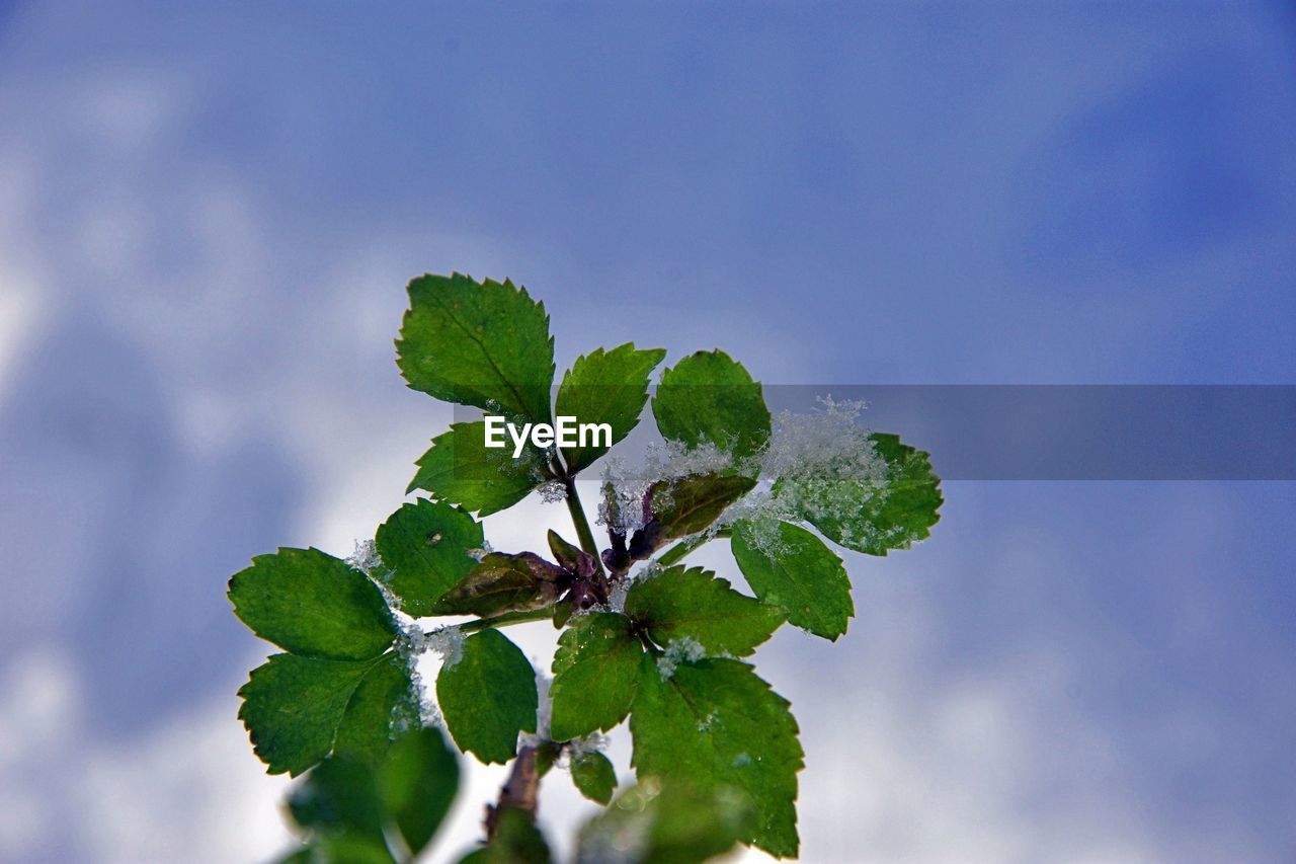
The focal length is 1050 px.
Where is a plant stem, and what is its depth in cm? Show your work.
Location: (582, 525)
Edge pixels: (565, 477), (601, 576)
Apparent span = sqrt((601 - 565)**2 + (576 - 477)**2) = 105 px
Physical span ~ 1.5 cm
Depth = focal length * physical span / apparent span = 1050 * 1.5 / 105 = 15.0 cm
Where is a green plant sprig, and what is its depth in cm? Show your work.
Location: (582, 591)
Edge pixels: (255, 752), (914, 451)
Apparent span = sqrt((914 - 255)**2 + (752 - 451)**2) = 724 px
Physical span ~ 9.6 cm
Depth = focal length * physical span / apparent span = 1050 * 9.6 / 724 = 13.9 cm
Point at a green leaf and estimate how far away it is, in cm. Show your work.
Location: (721, 739)
Edge pixels: (643, 664), (796, 828)
Apparent span = sqrt((796 - 643)**2 + (828 - 664)**2) = 224 px
Physical span ~ 2.7 cm
Depth = focal length * physical span / apparent span = 1050 * 2.7 / 224 = 12.7 cm
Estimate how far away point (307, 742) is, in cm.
13.7
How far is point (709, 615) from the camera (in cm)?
13.3
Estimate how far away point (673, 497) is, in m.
0.138
